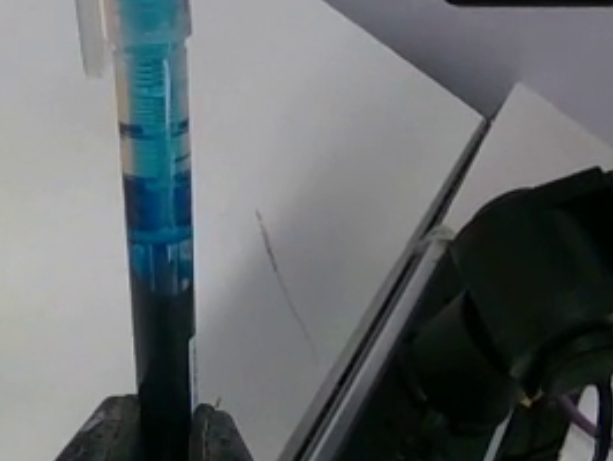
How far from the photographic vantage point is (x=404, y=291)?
21.24 inches

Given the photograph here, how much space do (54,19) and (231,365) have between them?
0.247 metres

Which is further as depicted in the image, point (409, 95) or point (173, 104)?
point (409, 95)

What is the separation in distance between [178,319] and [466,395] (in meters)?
0.353

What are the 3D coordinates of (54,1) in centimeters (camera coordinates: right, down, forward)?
(-15.7, -14.2, 56.3)

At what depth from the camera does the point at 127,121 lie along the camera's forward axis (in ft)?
0.394

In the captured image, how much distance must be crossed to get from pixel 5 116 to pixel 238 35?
187mm

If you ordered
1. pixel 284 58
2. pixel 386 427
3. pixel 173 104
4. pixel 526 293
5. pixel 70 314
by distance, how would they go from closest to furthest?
pixel 173 104 → pixel 526 293 → pixel 70 314 → pixel 386 427 → pixel 284 58

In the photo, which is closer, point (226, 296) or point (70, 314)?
point (70, 314)

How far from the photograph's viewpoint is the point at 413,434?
472mm

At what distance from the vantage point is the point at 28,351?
0.415m

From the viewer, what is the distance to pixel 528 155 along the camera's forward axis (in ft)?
2.181

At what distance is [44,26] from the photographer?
0.547m

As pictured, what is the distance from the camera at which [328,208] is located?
1.838 feet

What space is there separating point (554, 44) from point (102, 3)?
612 mm

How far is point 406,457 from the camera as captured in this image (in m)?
0.461

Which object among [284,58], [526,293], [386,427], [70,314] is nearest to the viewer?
[526,293]

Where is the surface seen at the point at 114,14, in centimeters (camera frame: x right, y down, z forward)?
(-2.4, -2.7, 11.5)

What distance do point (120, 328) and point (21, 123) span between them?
13.6 cm

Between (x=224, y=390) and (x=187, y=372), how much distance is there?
0.320 m

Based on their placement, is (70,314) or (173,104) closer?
(173,104)

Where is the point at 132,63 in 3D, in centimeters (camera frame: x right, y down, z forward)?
(-2.2, -2.1, 11.6)

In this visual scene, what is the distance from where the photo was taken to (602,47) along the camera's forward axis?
2.210 feet
